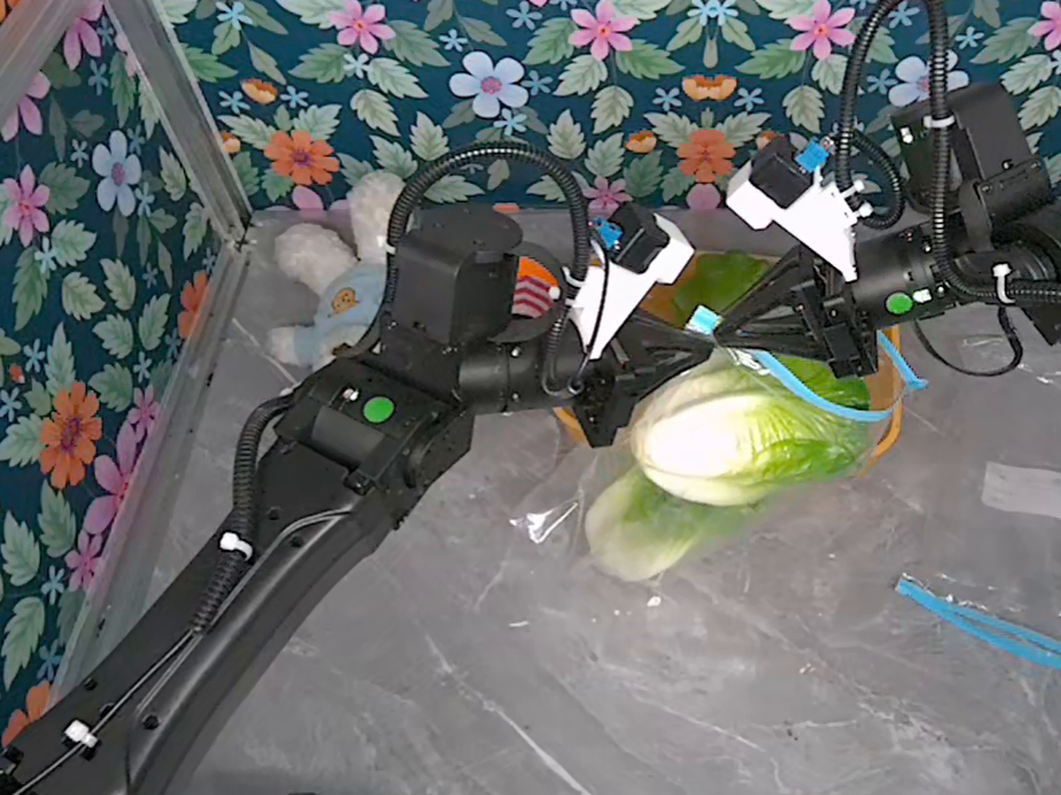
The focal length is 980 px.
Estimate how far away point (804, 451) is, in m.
0.73
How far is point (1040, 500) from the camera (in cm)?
98.1
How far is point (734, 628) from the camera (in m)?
0.90
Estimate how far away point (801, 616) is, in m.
0.91
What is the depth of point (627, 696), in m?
0.86
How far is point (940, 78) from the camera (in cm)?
53.5
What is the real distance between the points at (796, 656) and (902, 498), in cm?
19.9
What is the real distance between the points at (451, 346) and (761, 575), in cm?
51.0
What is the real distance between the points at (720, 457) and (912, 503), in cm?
33.6
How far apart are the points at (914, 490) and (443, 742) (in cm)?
50.2
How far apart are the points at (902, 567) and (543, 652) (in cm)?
34.5
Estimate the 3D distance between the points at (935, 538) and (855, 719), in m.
0.19
